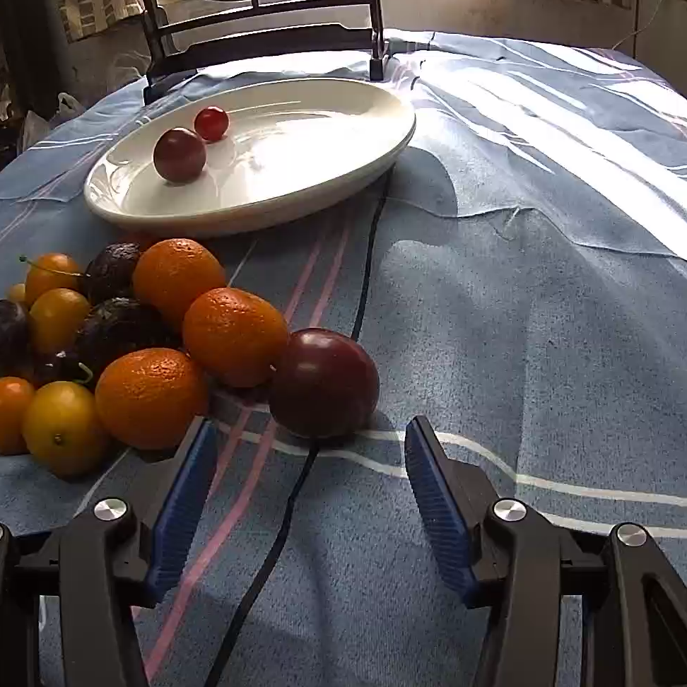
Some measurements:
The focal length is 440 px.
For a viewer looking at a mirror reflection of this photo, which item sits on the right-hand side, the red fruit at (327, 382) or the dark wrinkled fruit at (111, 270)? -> the dark wrinkled fruit
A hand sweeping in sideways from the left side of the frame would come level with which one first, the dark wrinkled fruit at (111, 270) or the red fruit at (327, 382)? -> the dark wrinkled fruit
